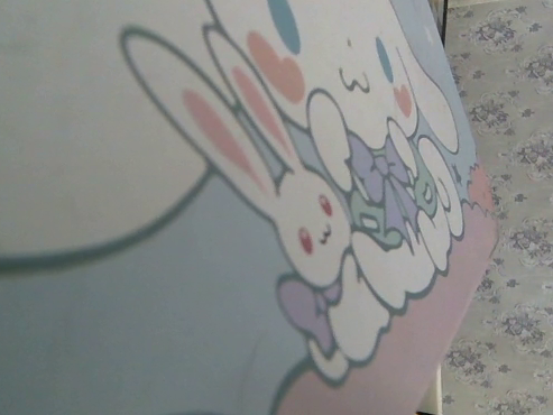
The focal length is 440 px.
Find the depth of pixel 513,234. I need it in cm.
Roughly 60.4 cm.
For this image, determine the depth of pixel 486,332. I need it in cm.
Depth: 60.5 cm.
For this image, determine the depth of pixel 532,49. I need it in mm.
It's 620 mm away.
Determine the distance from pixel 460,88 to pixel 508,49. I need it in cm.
About 7.6 cm, straight-line.
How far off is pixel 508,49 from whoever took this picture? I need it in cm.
63.2 cm or so.
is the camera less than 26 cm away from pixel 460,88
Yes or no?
No.
